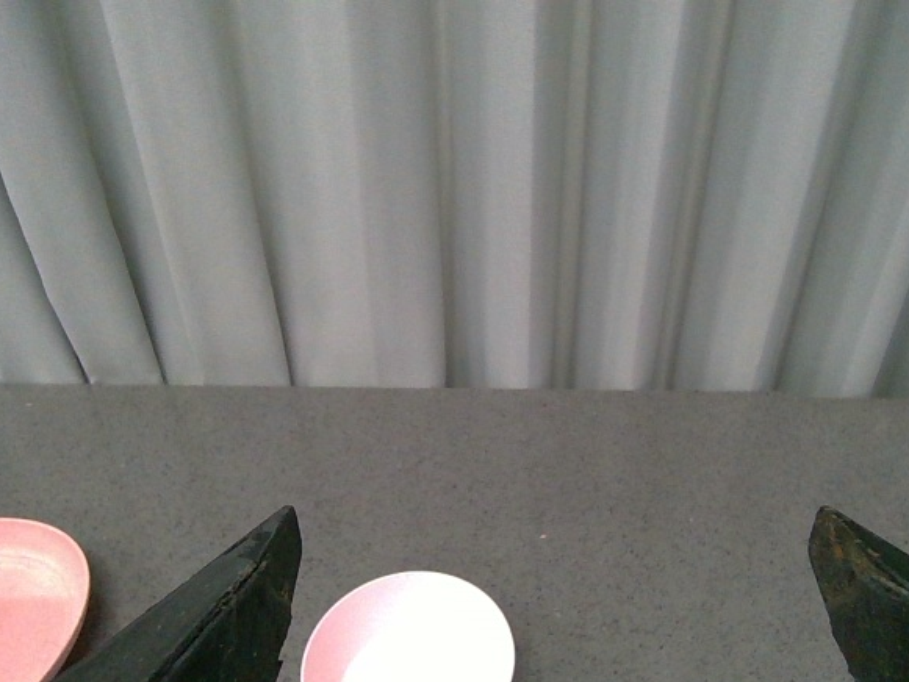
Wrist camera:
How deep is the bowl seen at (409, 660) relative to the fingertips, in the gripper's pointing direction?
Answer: 18.8 cm
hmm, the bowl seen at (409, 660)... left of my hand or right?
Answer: left
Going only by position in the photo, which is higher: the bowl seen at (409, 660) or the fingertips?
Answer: the fingertips
